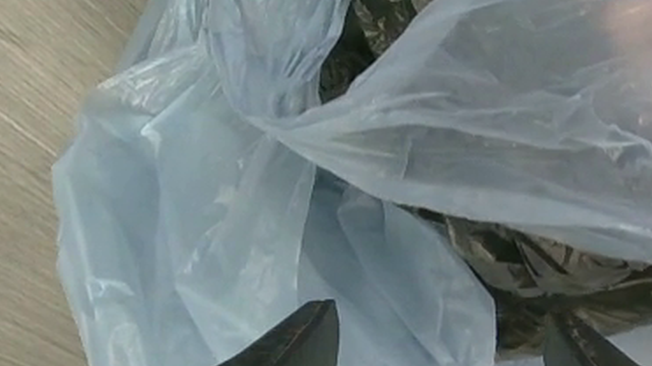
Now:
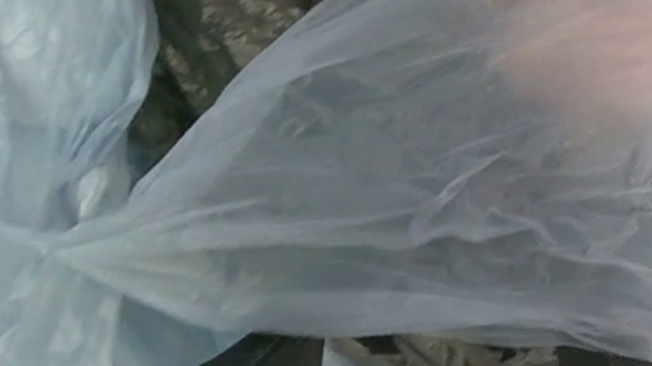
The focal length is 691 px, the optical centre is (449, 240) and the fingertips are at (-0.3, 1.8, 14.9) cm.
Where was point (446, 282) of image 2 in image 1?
[572, 188]
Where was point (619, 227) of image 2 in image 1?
out of view
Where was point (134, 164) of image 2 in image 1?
[323, 90]
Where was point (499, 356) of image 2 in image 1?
[599, 269]
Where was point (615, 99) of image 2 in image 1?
out of view
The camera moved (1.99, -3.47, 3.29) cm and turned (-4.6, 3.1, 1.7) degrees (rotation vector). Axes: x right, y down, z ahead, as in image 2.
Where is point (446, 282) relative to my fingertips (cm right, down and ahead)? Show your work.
In image 1: (572, 188)
Lens distortion: small
Without the rotation = (572, 188) rotated by (4.6, -3.1, -1.7) degrees = (532, 129)
Shift in y = 129 - 282 = -153 px
Pixels from centre = 129 - 240 = -111 px
Depth = (focal length * move down - pixels from centre * move ahead) / shift = (691 * (-3.47) - (-111) * 3.29) / (-153) = (-2397.77 - (-365.19)) / (-153) = -2032.58 / (-153) = 13.3 cm
Right of the camera = (x - centre x) * depth / focal length = (446 - 449) * 13.3 / 691 = -0.1 cm
Down from the camera = (y - centre y) * depth / focal length = (282 - 240) * 13.3 / 691 = 0.8 cm
Offset = (right, down, depth) - fingertips = (-0.1, 0.8, 13.3) - (-0.3, 1.8, 14.9) = (0.2, -1.0, -1.6) cm
Between the fingers? no
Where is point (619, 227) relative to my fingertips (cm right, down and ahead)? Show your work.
In image 1: out of view, so can't triangulate
Depth: about 13.7 cm
Right of the camera = (x - centre x) * depth / focal length = (619 - 449) * 13.7 / 691 = 3.4 cm
Down from the camera = (y - centre y) * depth / focal length = (227 - 240) * 13.7 / 691 = -0.3 cm
Offset = (right, down, depth) - fingertips = (3.4, -0.3, 13.7) - (-0.3, 1.8, 14.9) = (3.7, -2.1, -1.2) cm
Between the fingers? no
